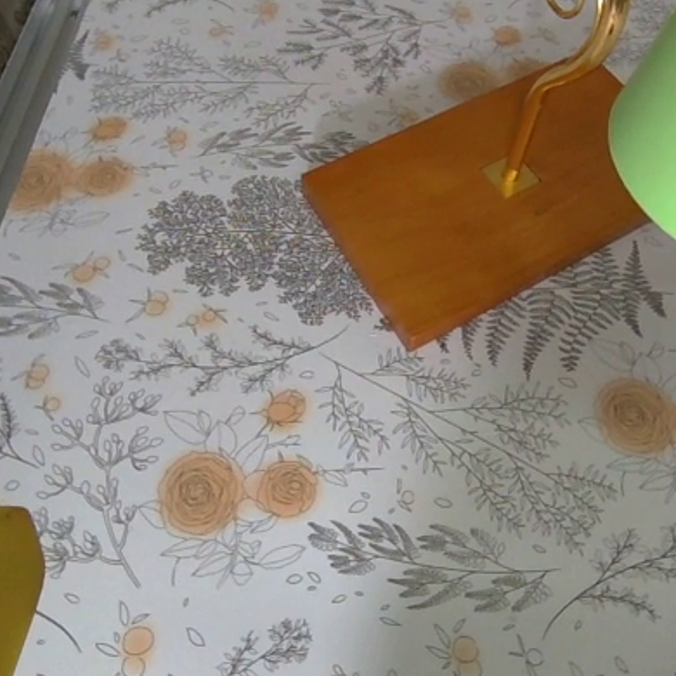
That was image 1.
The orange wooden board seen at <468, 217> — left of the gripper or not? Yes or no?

No

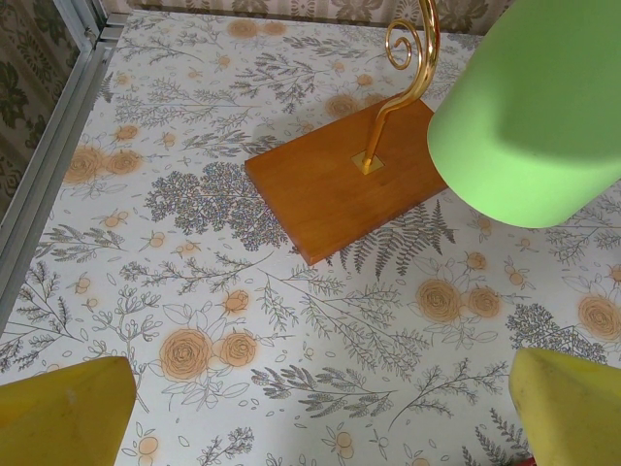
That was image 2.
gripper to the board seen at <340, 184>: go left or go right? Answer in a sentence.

The board seen at <340, 184> is positioned to the gripper's right.

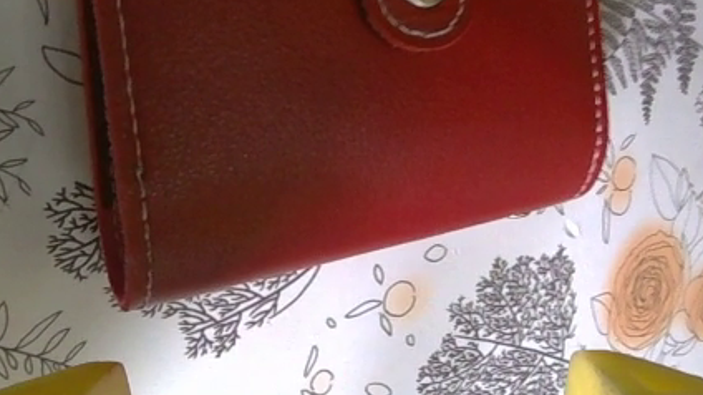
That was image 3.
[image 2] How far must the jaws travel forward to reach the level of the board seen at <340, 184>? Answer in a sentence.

The along-axis distance from the fingertips to the board seen at <340, 184> works out to 27.6 cm.

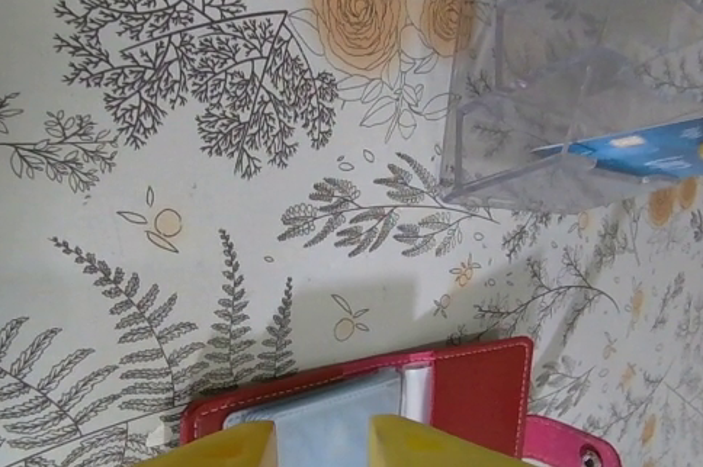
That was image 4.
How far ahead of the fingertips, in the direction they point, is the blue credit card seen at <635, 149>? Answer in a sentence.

Along the gripper's pointing direction, the blue credit card seen at <635, 149> lies ahead of the fingertips by 10.9 cm.

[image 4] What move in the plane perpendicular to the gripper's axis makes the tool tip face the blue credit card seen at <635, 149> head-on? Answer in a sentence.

Getting the TCP in line with the blue credit card seen at <635, 149> takes 10.3 cm right and 1.8 cm up.

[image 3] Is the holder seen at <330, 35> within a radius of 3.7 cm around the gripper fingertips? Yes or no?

No

